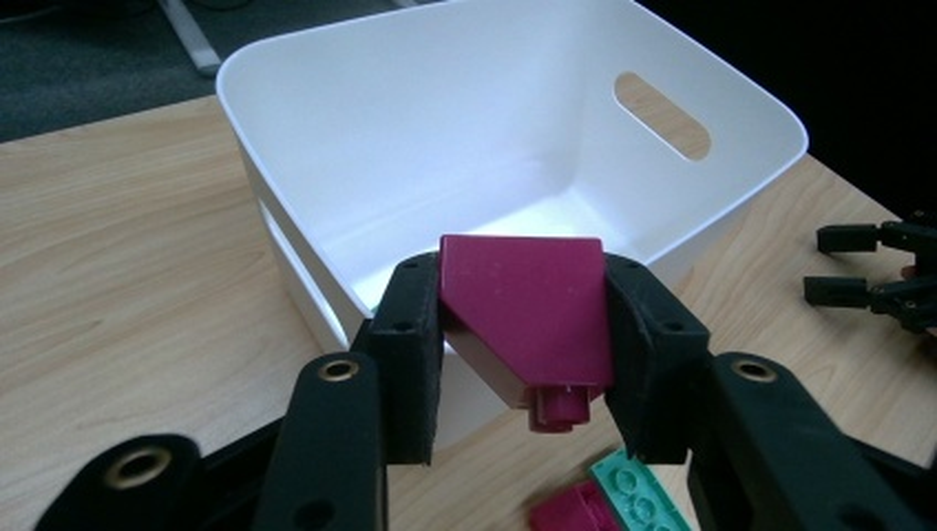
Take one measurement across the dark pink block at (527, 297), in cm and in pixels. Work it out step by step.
Actual size ≈ 3.4 cm
Endpoints: (527, 237), (527, 408)
Apparent size = 408 − 237 = 171 px
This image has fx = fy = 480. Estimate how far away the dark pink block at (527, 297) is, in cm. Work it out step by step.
Distance = focal length × actual size / apparent size = 480 × 3.4 / 171 = 9.5 cm
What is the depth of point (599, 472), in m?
0.268
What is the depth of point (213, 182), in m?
0.350
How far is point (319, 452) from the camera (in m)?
0.055
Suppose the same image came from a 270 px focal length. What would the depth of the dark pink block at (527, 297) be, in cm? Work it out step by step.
Distance = focal length × actual size / apparent size = 270 × 3.4 / 171 = 5.4 cm
